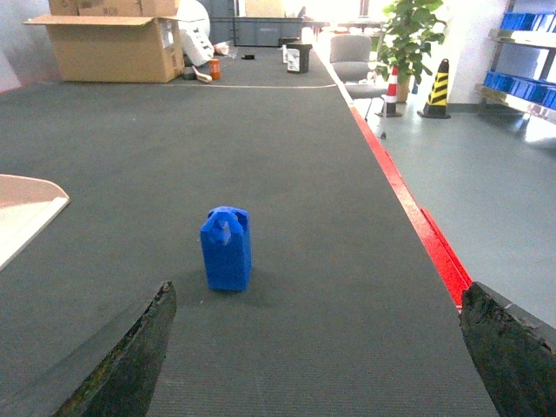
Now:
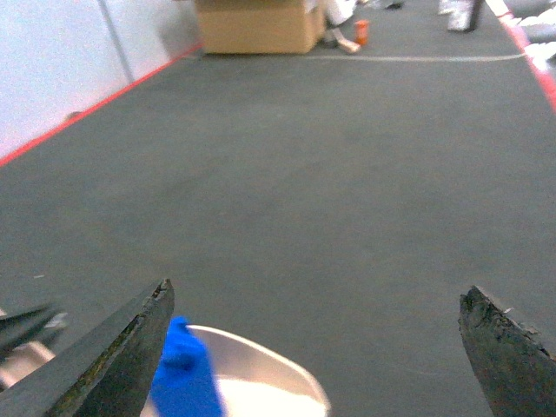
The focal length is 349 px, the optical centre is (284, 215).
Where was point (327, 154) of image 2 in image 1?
[173, 140]
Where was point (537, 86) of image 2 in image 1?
[344, 100]
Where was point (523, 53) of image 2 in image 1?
[337, 83]
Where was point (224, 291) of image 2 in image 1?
[59, 223]
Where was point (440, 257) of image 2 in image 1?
[254, 188]
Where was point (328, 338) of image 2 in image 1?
[154, 238]
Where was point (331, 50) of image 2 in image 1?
[189, 81]
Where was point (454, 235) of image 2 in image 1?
[268, 176]
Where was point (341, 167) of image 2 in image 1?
[184, 146]
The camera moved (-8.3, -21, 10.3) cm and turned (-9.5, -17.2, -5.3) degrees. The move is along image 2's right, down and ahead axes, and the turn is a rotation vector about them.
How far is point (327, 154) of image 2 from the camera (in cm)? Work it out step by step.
In image 1: (173, 140)
Lens distortion: small
With the camera's turn undone = (173, 140) rotated by (9.5, 17.2, 5.3) degrees = (289, 76)
Parallax in y = 76 - 154 = -78 px
Pixels from centre = 76 - 215 = -139 px
Depth = (focal length × move down - pixels from centre × move ahead) / parallax = (349 × (-21) - (-139) × 10.3) / (-78) = (-7329 - (-1431.7)) / (-78) = -5897.3 / (-78) = 75.6 cm
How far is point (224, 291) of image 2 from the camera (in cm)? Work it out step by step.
In image 1: (59, 223)
Lens distortion: small
With the camera's turn undone = (59, 223) rotated by (9.5, 17.2, 5.3) degrees = (187, 153)
Parallax in y = 153 - 291 = -138 px
Pixels from centre = 153 - 215 = -62 px
Depth = (focal length × move down - pixels from centre × move ahead) / parallax = (349 × (-21) - (-62) × 10.3) / (-138) = (-7329 - (-638.6)) / (-138) = -6690.4 / (-138) = 48.5 cm
